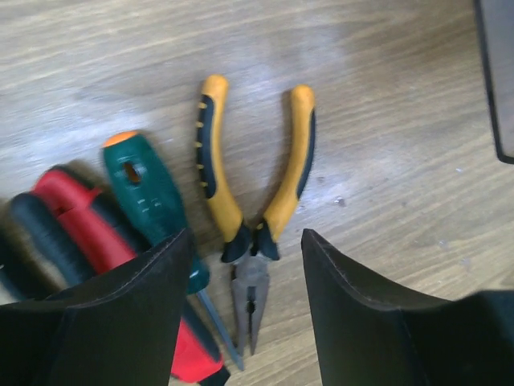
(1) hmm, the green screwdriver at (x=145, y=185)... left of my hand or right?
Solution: left
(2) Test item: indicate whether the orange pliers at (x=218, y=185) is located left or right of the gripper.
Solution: left
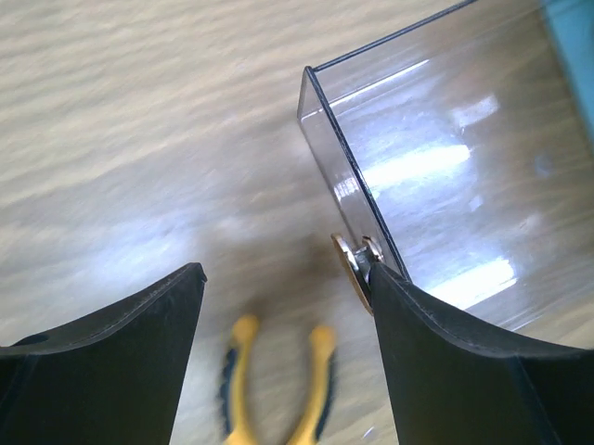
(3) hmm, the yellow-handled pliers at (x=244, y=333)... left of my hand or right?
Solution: left
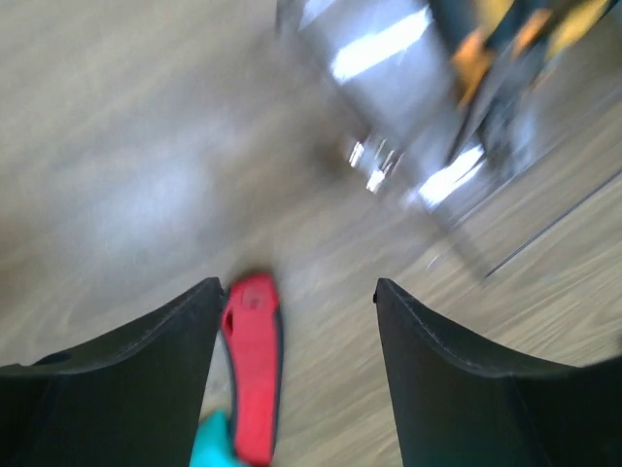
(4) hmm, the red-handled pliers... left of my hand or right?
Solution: left
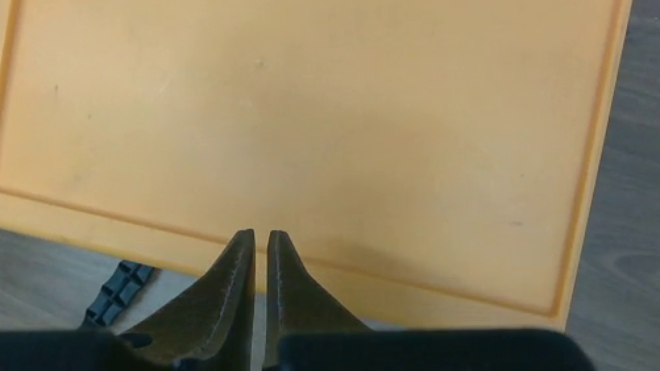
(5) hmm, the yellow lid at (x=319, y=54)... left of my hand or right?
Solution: right
